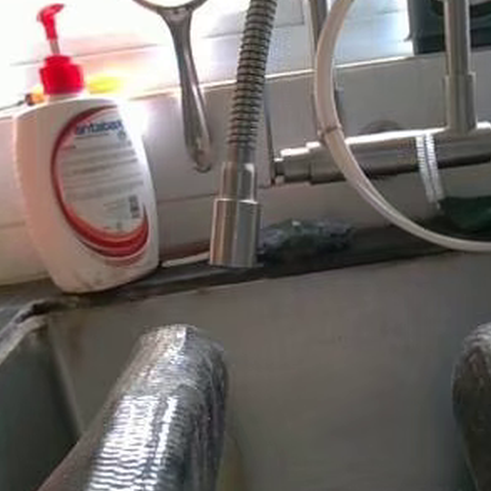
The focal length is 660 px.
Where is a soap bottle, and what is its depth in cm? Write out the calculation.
Position in the image: (87, 181)
Endpoints: (47, 7), (108, 288)
Size in pixels = sqrt((108 - 47)^2 + (288 - 7)^2) = 288 px
Real size: about 19.1 cm
Distance from the camera = focal length * real size / size in pixels = 660 * 19.1 / 288 = 43.8 cm
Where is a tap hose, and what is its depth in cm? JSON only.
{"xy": [253, 74], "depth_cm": 31.2}
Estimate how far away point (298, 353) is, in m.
0.50
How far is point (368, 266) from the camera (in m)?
0.48
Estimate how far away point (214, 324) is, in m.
0.49
